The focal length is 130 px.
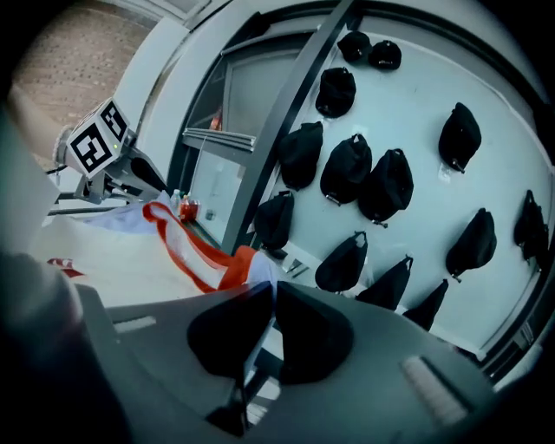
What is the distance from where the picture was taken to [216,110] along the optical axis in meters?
0.89

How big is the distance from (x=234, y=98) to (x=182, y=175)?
786 millimetres

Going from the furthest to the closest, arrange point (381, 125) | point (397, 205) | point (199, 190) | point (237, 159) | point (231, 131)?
1. point (199, 190)
2. point (231, 131)
3. point (237, 159)
4. point (381, 125)
5. point (397, 205)

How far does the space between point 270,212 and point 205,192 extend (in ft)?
2.62

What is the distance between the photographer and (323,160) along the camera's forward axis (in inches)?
17.54

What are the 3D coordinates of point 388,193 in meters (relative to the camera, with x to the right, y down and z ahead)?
(0.295, -0.057, 0.280)

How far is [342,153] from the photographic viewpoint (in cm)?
34.2

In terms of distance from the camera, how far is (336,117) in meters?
0.41

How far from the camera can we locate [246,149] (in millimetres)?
509

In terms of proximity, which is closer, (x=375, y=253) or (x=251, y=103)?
(x=375, y=253)

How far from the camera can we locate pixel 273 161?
46.6 cm

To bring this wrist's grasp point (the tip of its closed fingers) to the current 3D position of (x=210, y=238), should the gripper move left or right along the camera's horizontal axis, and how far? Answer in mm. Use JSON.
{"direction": "left", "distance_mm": 462}

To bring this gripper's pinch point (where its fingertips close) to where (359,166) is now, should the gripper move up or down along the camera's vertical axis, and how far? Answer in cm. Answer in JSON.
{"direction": "up", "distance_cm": 19.1}

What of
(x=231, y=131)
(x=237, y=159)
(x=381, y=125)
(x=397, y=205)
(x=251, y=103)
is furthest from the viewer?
(x=231, y=131)

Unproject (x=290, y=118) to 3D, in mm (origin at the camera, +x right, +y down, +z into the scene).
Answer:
(53, -351, 410)

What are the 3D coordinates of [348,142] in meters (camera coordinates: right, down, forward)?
(0.221, -0.222, 0.340)

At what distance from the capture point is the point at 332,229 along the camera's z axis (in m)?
0.45

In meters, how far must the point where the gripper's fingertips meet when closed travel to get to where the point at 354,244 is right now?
0.38

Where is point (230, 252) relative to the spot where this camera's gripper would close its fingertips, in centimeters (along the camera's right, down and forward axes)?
(-19.3, 11.2, 44.6)

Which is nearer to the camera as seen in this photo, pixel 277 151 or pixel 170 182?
pixel 277 151

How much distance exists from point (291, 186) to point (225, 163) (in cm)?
57.5

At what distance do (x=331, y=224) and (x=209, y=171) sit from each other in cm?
96.4

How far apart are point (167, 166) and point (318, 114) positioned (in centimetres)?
116.2

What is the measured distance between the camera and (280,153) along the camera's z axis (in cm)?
42.3

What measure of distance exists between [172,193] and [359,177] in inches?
53.40

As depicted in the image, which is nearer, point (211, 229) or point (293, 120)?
point (293, 120)

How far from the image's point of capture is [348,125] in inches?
15.42
